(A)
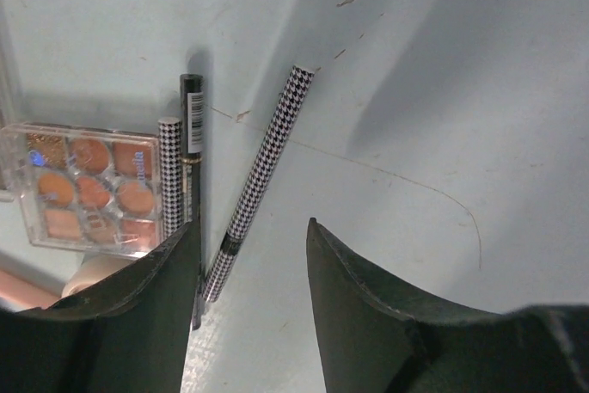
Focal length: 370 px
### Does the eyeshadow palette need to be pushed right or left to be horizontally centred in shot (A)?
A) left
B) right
B

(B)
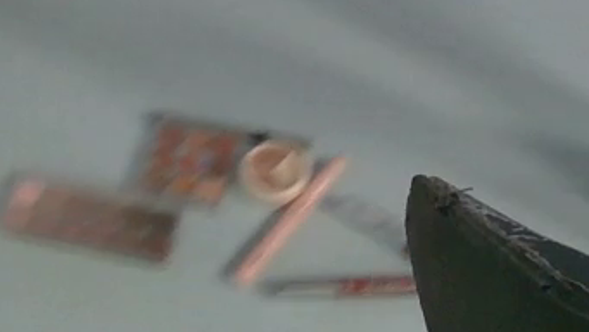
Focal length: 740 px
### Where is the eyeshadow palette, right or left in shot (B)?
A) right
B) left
B

